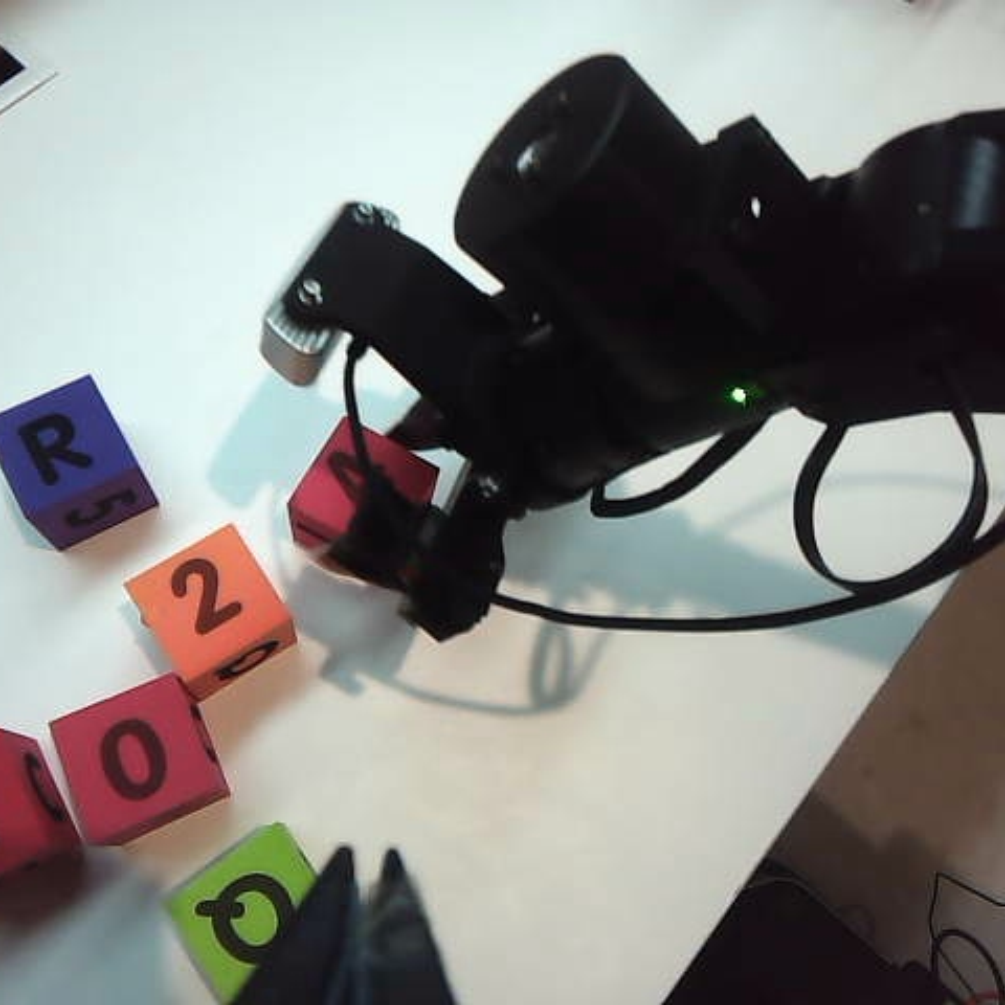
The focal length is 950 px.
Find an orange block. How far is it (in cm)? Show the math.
Location: (210, 606)
Edge pixels: (177, 553), (249, 671)
Size in the image = √((249 - 177)² + (671 - 553)²) = 138 px
Physical size ≈ 6.2 cm
Distance from the camera = focal length · physical size / size in the image = 950 · 6.2 / 138 = 42.7 cm
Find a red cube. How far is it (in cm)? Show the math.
Location: (135, 752)
Edge pixels: (112, 698), (161, 823)
Size in the image = √((161 - 112)² + (823 - 698)²) = 134 px
Physical size ≈ 5.2 cm
Distance from the camera = focal length · physical size / size in the image = 950 · 5.2 / 134 = 36.9 cm
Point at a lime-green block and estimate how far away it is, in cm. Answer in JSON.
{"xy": [227, 911], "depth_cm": 35.9}
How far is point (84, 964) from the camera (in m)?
0.393
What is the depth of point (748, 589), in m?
0.479
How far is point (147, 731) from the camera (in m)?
0.377
